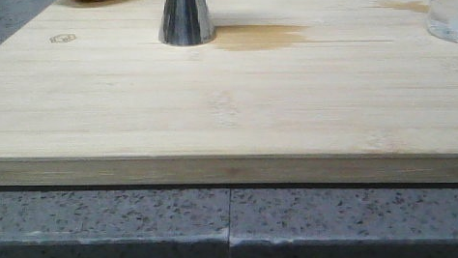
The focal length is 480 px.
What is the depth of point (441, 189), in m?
0.21
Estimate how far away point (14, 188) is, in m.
0.21
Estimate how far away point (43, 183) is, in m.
0.21
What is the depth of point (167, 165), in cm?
20.4
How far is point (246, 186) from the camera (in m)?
0.21
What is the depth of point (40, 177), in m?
0.21
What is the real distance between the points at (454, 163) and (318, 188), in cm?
5.9
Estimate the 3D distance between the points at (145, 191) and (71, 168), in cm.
3.3
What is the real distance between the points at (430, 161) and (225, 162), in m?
0.09
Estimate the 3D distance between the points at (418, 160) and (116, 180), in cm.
13.1
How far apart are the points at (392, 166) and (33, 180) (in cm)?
15.6
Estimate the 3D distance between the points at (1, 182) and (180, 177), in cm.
7.8
